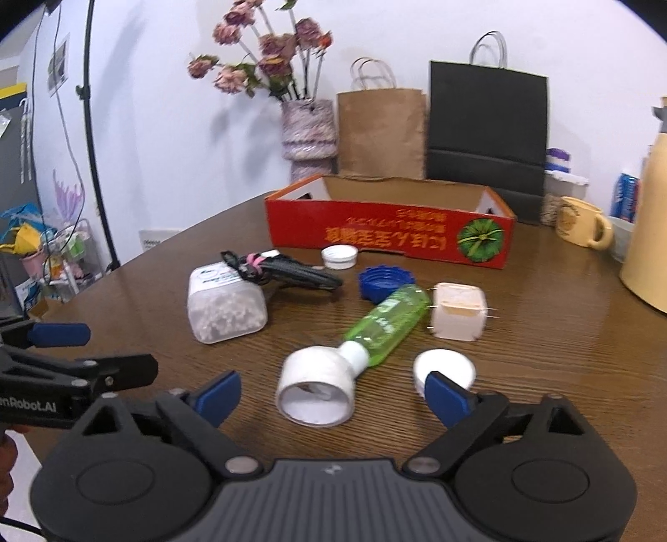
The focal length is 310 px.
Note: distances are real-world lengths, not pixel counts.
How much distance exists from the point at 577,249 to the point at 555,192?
0.483ft

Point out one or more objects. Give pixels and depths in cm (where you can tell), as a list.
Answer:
- cream plug adapter (459, 311): 22.7 cm
- green bottle (387, 319): 22.2 cm
- small white bottle (321, 370): 16.1 cm
- blue cap (385, 281): 30.2 cm
- white cap (443, 367)

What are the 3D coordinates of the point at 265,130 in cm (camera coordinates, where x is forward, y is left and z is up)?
(75.9, 19.5, 47.9)

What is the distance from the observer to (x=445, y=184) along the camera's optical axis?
0.52m

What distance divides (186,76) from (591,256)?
47.07 inches

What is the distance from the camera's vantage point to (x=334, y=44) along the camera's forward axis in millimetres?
572

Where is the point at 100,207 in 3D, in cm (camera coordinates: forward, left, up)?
(67.7, 68.0, 27.2)

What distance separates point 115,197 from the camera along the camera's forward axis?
113.0cm

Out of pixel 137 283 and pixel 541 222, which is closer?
pixel 137 283

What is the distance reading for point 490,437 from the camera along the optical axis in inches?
2.75

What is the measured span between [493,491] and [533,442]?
21mm

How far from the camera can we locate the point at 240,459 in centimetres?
5.7

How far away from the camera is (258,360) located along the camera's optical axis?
0.23 m

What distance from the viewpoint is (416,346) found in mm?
237

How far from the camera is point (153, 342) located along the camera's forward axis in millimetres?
248

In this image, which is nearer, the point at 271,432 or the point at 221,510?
the point at 221,510

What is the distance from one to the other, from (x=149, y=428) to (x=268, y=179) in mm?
868
